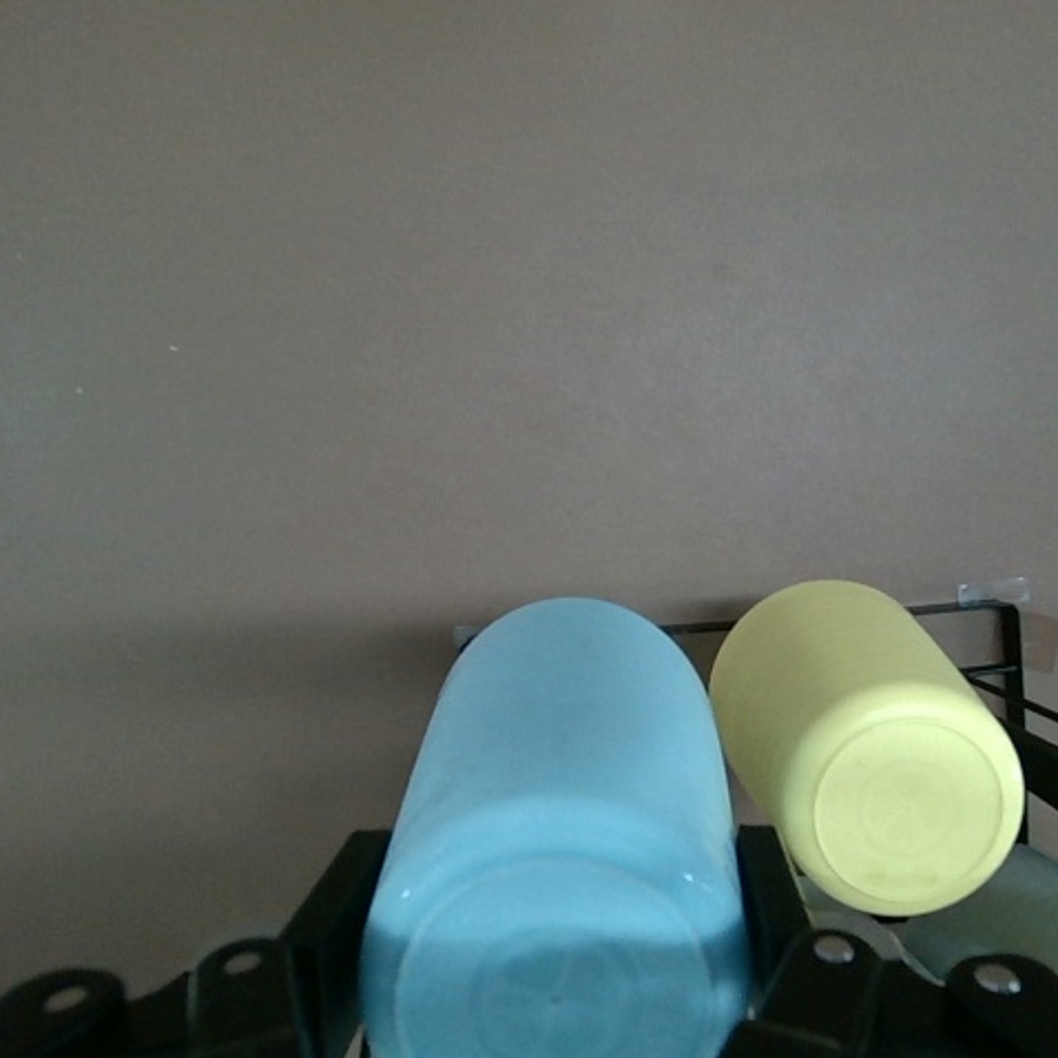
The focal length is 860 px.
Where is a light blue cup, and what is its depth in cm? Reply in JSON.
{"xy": [556, 917], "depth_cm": 11.6}
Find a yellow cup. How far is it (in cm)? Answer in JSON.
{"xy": [862, 740], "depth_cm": 19.5}
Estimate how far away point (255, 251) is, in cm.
33.7
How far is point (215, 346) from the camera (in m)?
0.339
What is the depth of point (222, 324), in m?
0.338
